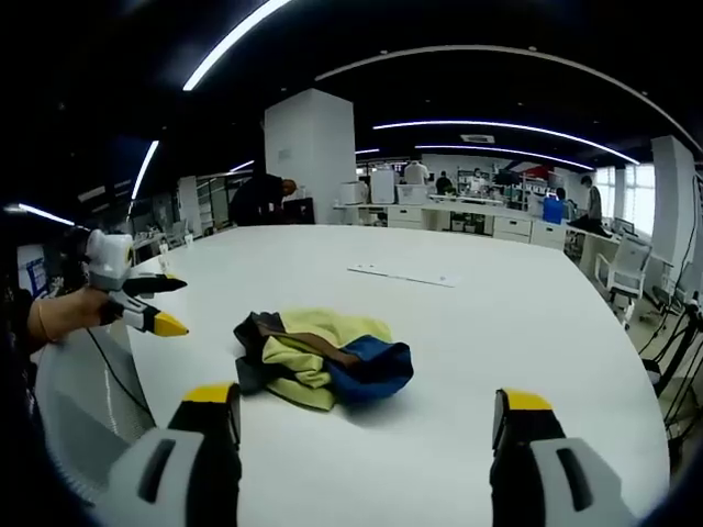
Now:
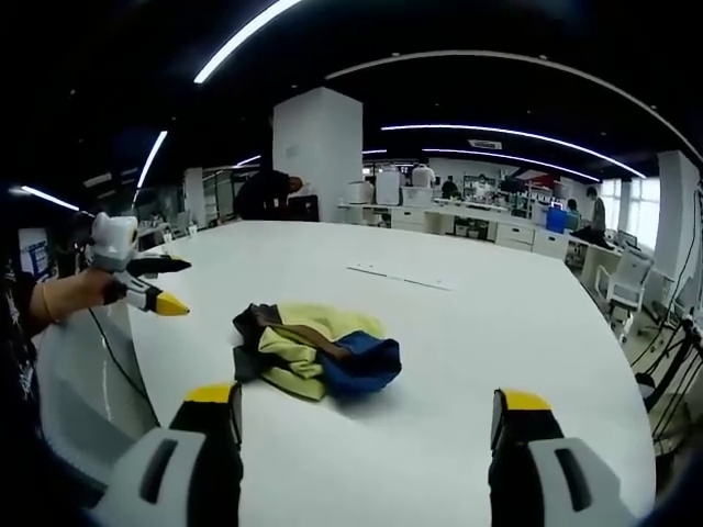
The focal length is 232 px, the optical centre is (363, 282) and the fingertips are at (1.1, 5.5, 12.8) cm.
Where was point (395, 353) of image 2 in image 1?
[406, 357]
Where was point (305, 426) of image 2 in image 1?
[313, 435]
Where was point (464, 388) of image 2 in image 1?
[470, 387]
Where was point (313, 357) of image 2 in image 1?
[320, 365]
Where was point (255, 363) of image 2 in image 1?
[259, 375]
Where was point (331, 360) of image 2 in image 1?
[339, 368]
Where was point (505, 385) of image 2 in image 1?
[508, 386]
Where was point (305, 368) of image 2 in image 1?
[313, 377]
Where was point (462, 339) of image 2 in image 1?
[470, 337]
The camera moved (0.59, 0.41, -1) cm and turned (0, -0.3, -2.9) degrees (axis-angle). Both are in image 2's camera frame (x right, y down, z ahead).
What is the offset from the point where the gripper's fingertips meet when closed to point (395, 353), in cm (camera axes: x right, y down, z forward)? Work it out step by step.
Same point in image 1: (406, 357)
Lens distortion: small
With the camera's turn undone = (406, 357) rotated by (0, 0.3, 2.9) degrees = (403, 359)
Shift in x = 403 - 395 = 8 px, too small to triangulate
Depth by eye ~ 25.1 cm
Right of the camera ~ 3.7 cm
Down from the camera ~ 8.1 cm
Offset = (right, down, depth) - fingertips = (3.7, 8.1, 25.1) - (1.1, 5.5, 12.8) = (2.6, 2.6, 12.3) cm
Is that point where the fingertips would close? no
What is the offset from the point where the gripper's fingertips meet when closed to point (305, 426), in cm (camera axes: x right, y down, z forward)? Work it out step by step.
Same point in image 1: (313, 435)
Lens distortion: too large to triangulate
Depth by eye ~ 20.9 cm
Right of the camera ~ -6.2 cm
Down from the camera ~ 15.6 cm
Offset = (right, down, depth) - fingertips = (-6.2, 15.6, 20.9) - (1.1, 5.5, 12.8) = (-7.3, 10.1, 8.1) cm
Is that point where the fingertips would close? no
